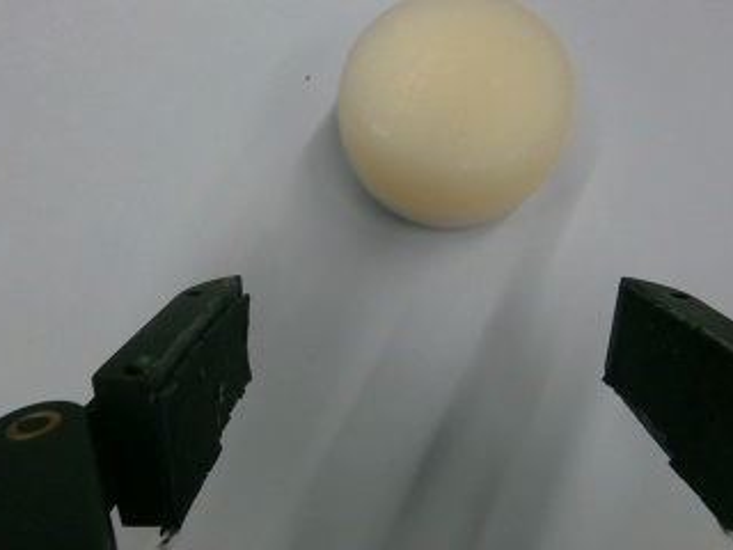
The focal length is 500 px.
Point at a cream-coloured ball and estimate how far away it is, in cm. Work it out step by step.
Position in the image: (456, 88)
Edges: (337, 113), (571, 113)
Size in pixels = 571 - 337 = 234 px
Physical size: about 6.3 cm
Distance = focal length * physical size / size in pixels = 500 * 6.3 / 234 = 13.5 cm
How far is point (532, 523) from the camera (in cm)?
13.5
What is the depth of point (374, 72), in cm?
13.3
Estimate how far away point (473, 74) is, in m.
0.130
